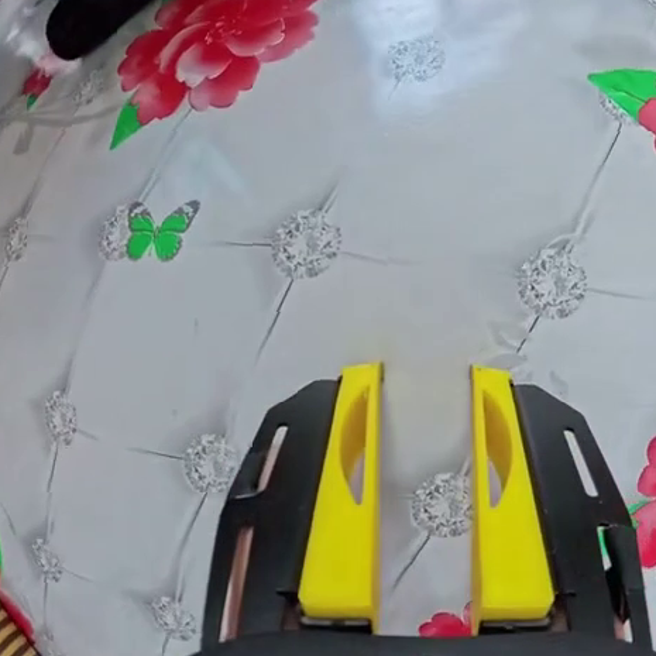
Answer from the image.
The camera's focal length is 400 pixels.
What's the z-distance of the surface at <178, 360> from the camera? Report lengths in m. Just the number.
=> 0.184
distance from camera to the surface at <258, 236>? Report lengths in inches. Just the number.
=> 7.0
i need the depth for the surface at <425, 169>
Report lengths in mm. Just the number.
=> 161
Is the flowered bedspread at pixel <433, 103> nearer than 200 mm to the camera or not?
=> Yep.
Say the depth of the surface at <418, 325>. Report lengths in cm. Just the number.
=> 15.7
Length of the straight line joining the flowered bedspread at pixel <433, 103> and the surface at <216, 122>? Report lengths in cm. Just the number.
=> 10.7
